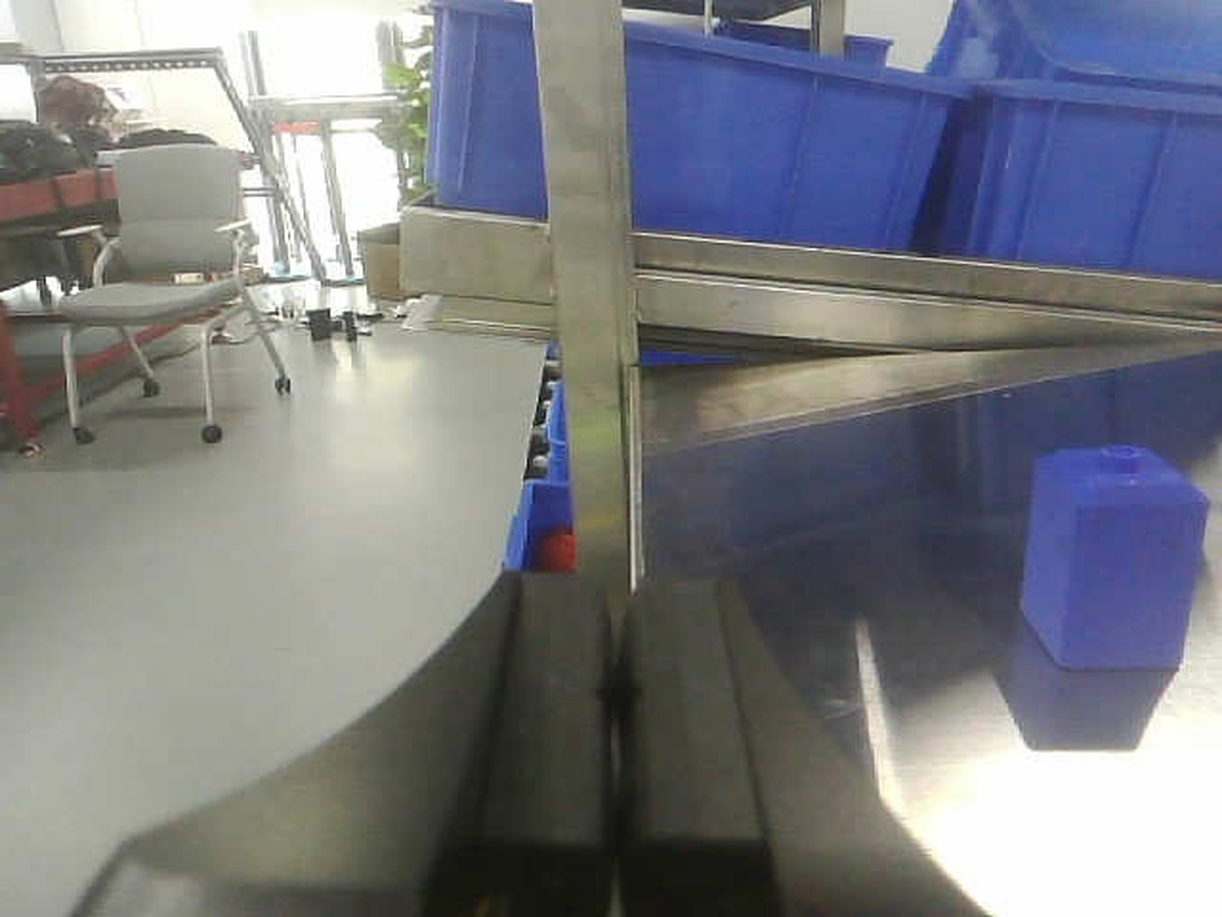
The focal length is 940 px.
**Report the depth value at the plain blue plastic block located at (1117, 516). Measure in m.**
Approximately 0.329 metres.

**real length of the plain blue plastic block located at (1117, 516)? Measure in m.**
My estimate is 0.081 metres.

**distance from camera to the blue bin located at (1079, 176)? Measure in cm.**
It's 78.9 centimetres away.

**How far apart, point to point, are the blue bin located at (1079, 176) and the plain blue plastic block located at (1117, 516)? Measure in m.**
I get 0.563 metres.

